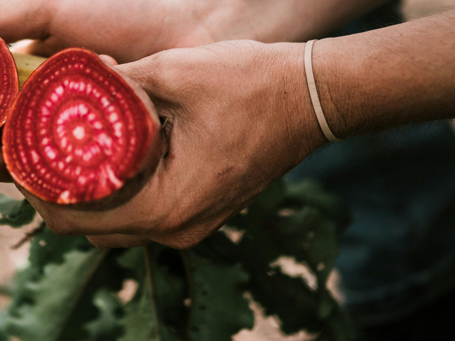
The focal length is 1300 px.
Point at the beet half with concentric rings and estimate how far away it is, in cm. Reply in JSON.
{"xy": [81, 133], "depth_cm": 63.2}
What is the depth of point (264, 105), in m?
0.631
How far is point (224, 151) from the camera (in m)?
0.631
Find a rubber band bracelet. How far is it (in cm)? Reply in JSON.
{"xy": [316, 94], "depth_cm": 62.6}
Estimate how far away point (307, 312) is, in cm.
75.7
